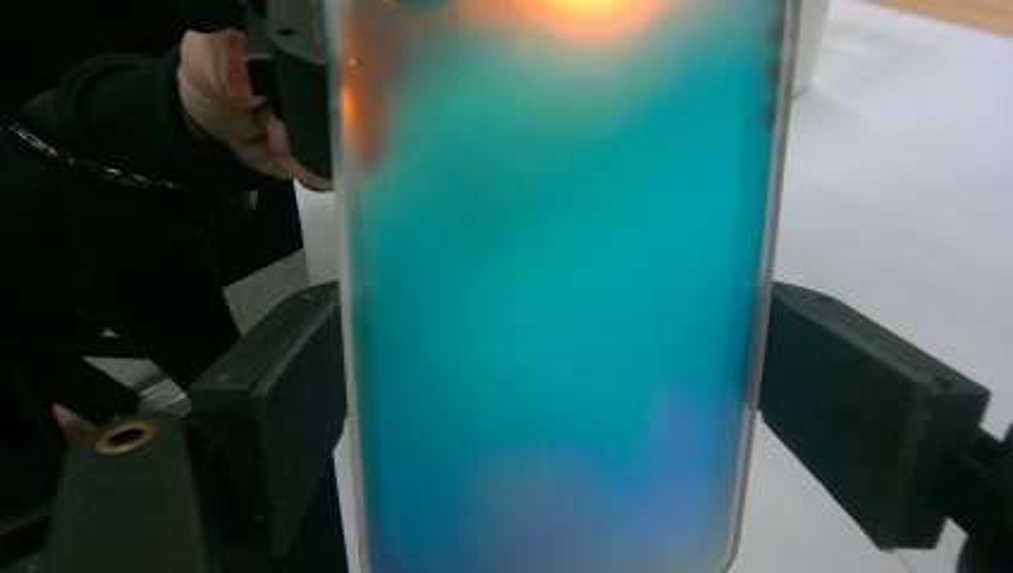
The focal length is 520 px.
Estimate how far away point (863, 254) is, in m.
0.269
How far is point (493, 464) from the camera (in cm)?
7.7
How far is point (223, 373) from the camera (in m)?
0.064
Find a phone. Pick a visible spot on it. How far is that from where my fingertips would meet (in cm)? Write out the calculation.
Where the fingertips would meet: at (546, 316), depth ≈ 11.2 cm
Phone: at (560, 125), depth ≈ 6.8 cm
Ahead = object depth - fingertip depth = 6.8 - 11.2 = -4.4 cm
Right of the fingertips ≈ -0.2 cm
Down from the fingertips ≈ -2.8 cm
Distance = √(ahead² + right² + down²) = √((-4.4)² + (-0.2)² + (-2.8)²) = 5.2 cm
